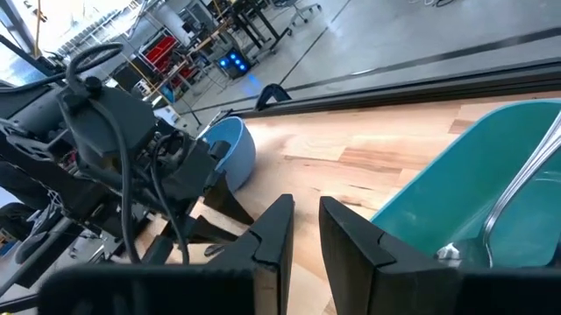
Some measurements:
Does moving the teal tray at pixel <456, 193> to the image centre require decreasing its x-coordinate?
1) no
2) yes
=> 2
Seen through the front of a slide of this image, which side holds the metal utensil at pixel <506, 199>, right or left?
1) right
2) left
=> 1
